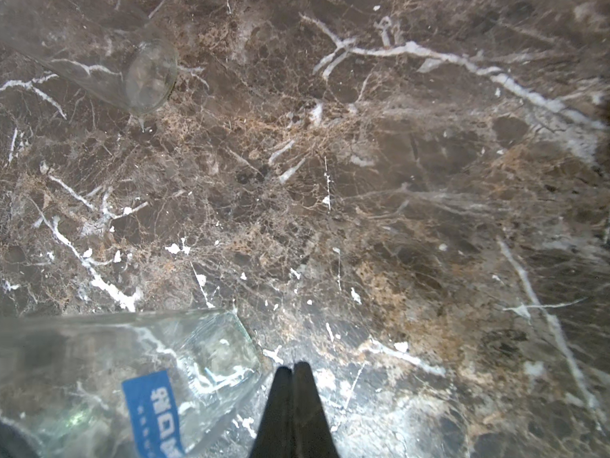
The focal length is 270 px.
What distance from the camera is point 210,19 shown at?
22.6cm

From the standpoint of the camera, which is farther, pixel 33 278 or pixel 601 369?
pixel 33 278

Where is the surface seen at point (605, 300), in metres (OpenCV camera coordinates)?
(0.143, 0.032, 0.136)

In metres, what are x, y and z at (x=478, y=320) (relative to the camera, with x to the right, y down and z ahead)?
(0.093, 0.046, 0.149)

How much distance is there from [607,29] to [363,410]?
0.23m

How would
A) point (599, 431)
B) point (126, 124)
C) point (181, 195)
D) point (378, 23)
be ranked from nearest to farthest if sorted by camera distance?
1. point (599, 431)
2. point (378, 23)
3. point (181, 195)
4. point (126, 124)

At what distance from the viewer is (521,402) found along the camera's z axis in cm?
14.1

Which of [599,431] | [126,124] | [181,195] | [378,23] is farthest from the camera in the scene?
[126,124]

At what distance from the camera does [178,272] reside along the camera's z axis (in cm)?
21.0

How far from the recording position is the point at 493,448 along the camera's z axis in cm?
14.2

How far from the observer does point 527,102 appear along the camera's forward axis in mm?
152

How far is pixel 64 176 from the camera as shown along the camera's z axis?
10.36 inches

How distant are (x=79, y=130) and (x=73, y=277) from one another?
140mm

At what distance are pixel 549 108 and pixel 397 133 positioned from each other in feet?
0.25

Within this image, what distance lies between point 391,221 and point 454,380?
8.7cm

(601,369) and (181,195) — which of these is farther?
(181,195)

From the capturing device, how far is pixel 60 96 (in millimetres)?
279

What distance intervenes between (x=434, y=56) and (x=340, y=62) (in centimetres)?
5.9

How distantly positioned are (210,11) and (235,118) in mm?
101

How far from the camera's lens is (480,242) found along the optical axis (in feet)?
0.50

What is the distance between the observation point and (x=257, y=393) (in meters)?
0.18

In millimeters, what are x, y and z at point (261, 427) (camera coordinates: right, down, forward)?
(-11, 46, 67)

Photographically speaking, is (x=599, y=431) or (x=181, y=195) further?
(x=181, y=195)
